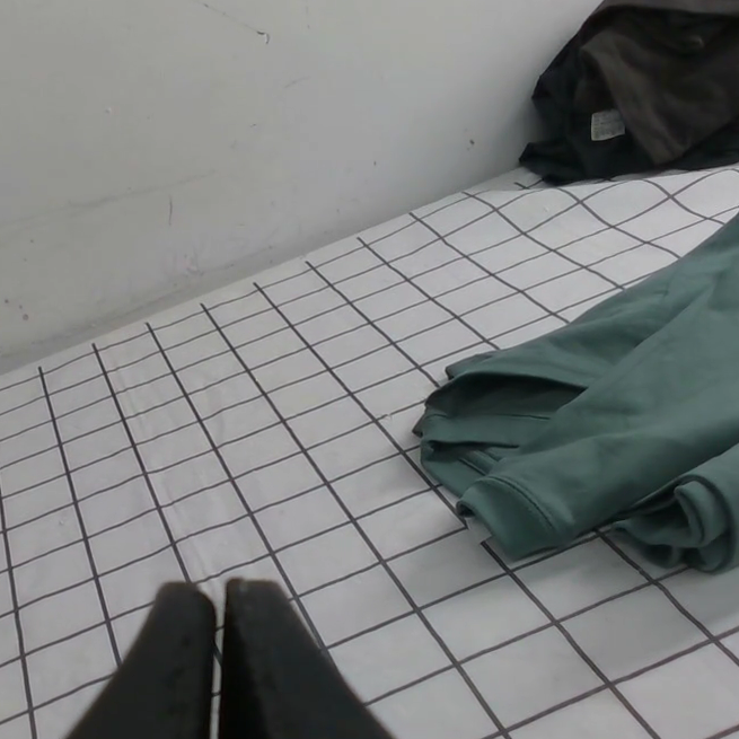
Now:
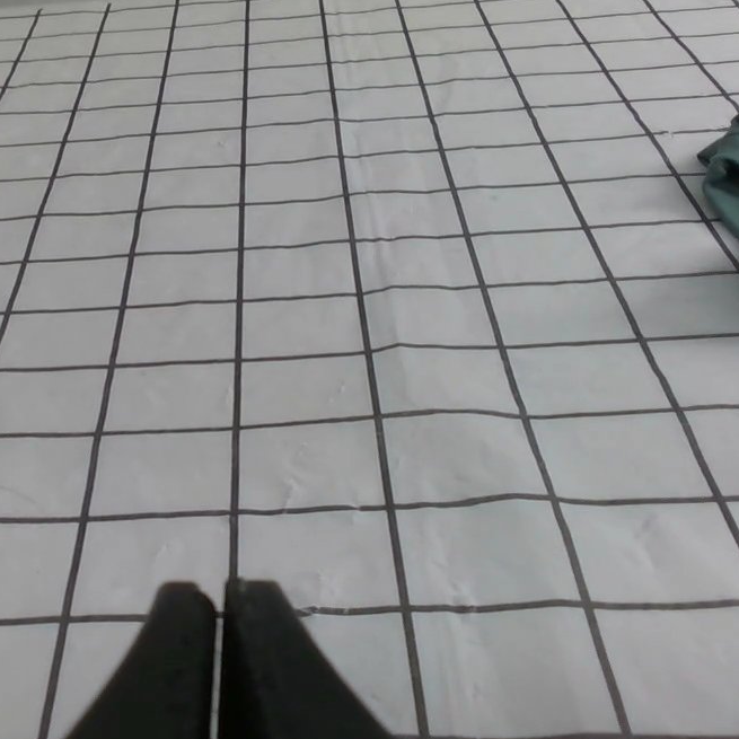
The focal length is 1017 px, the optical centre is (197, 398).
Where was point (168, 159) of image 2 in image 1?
[24, 552]
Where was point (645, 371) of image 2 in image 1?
[427, 637]
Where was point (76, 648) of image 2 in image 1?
out of view
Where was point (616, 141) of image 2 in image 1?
[354, 434]
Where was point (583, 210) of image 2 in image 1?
[347, 504]
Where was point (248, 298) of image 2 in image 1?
hidden
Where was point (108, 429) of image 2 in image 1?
out of view
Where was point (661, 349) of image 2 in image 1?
[432, 613]
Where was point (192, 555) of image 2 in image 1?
out of view
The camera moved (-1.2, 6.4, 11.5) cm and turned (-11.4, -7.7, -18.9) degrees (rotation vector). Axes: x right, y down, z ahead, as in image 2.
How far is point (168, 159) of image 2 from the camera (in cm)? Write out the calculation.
Same point in image 1: (24, 552)
Lens distortion: small
Corrected for the turn = (24, 552) rotated by (11.4, 7.7, 18.9) degrees = (154, 310)
Disparity in y = 310 − 159 = 151 px
Pixels from centre = 310 − 398 = -88 px
Depth = (focal length × move down − pixels from centre × move ahead) ÷ disparity = (1017 × 6.4 − (-88) × 11.5) ÷ 151 = (6508.8 − (-1012)) ÷ 151 = 7520.8 ÷ 151 = 49.8 cm
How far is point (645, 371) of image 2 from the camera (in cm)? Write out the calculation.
Same point in image 1: (427, 637)
Lens distortion: small
Corrected for the turn = (427, 637) rotated by (11.4, 7.7, 18.9) degrees = (505, 522)
Disparity in y = 522 − 371 = 151 px
Pixels from centre = 522 − 398 = 124 px
Depth = (focal length × move down − pixels from centre × move ahead) ÷ disparity = (1017 × 6.4 − 124 × 11.5) ÷ 151 = (6508.8 − 1426) ÷ 151 = 5082.8 ÷ 151 = 33.7 cm
